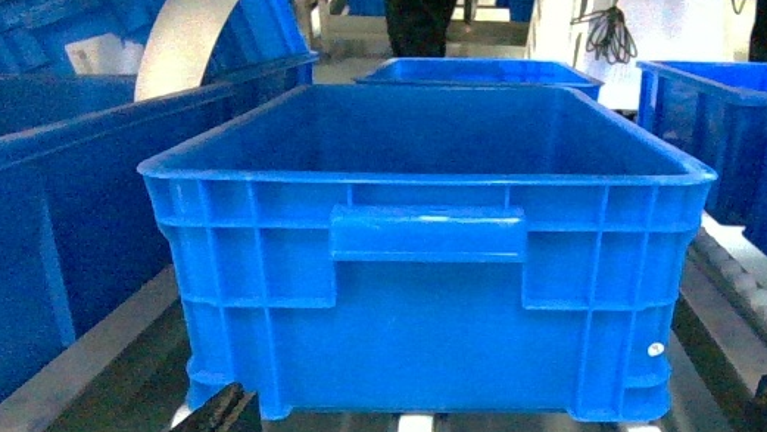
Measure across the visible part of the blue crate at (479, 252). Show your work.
Physical size ≈ 29.3 cm
Edge pixels: (172, 250), (684, 254)
Size in the image = sqrt((684 - 172)^2 + (254 - 250)^2) = 512 px
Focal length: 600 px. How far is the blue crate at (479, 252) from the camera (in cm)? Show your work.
Distance = focal length * physical size / size in the image = 600 * 29.3 / 512 = 34.3 cm
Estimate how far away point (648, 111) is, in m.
1.081
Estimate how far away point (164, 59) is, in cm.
67.1
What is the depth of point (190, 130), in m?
0.623
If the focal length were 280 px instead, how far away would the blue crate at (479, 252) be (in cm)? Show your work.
Distance = focal length * physical size / size in the image = 280 * 29.3 / 512 = 16.0 cm
